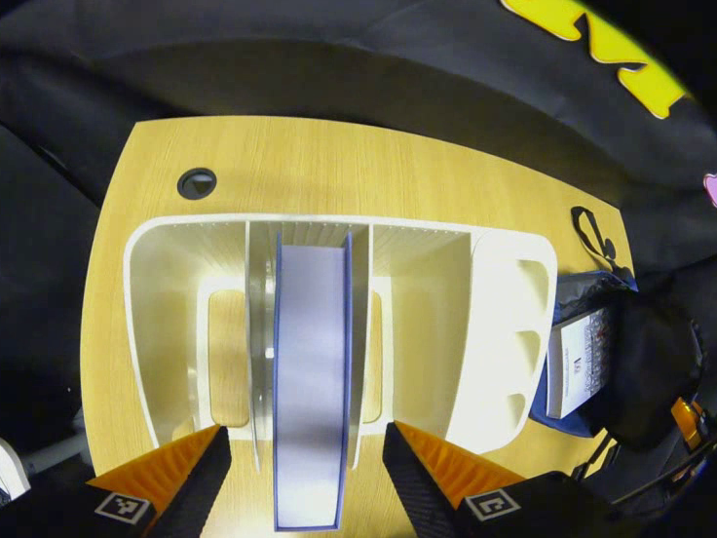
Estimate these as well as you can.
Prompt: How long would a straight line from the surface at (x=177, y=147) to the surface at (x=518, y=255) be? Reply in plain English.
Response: Looks like 42.1 cm.

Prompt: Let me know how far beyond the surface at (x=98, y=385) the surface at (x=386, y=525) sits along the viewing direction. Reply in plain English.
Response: Estimated 3.8 cm.

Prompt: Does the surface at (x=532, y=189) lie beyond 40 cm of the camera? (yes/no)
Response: Yes.

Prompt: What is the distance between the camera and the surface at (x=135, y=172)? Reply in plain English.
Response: 31.6 cm.

